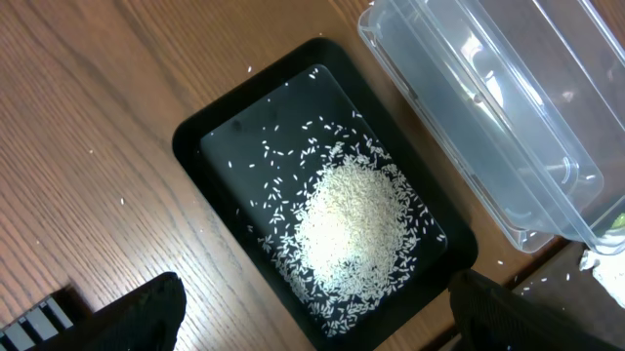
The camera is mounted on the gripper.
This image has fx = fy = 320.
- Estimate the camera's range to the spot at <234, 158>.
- About 13 inches from the camera.
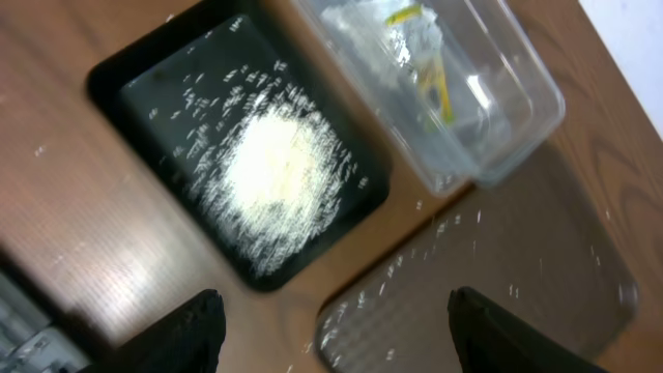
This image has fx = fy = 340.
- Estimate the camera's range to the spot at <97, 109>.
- About 13 inches from the camera.
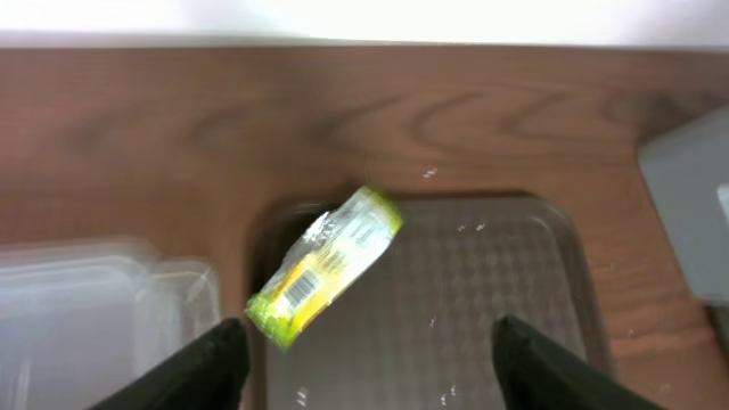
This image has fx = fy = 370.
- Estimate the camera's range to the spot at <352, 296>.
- About 12 inches from the camera.
